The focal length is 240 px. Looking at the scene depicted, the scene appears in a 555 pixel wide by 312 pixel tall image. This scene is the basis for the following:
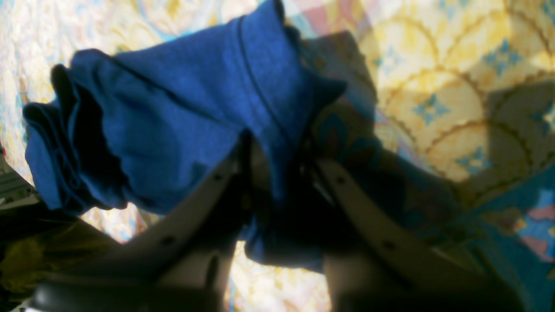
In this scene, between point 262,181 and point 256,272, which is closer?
point 262,181

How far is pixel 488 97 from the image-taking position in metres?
0.10

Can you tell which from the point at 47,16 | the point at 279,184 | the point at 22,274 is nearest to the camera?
the point at 279,184

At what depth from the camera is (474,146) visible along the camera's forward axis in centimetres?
10.3

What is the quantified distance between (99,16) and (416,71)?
285 millimetres

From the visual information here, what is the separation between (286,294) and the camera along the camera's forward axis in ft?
0.60

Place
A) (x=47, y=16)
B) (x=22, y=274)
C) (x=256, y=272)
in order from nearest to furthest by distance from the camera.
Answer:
(x=256, y=272)
(x=47, y=16)
(x=22, y=274)

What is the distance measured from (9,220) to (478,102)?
46.65 inches

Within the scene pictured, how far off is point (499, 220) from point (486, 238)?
0.035ft

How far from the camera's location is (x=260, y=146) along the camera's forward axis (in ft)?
0.33

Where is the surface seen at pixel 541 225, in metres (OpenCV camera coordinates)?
(0.110, 0.029, 0.097)

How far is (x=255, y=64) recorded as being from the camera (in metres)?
0.10

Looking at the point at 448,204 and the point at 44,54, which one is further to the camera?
the point at 44,54

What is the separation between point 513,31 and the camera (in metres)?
0.09

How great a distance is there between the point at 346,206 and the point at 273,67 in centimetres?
6.7

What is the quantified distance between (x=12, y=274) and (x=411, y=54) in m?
1.10

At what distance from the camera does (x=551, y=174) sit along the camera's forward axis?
9.2cm

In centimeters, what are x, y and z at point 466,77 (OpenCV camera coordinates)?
(7.9, -3.3, 9.9)

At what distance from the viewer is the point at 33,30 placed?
1.037ft

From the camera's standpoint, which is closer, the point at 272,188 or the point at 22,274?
the point at 272,188

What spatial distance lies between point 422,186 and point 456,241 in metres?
0.03

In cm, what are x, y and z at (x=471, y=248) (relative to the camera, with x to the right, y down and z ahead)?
(9.3, 4.5, 11.3)

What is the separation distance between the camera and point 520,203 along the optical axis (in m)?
0.10
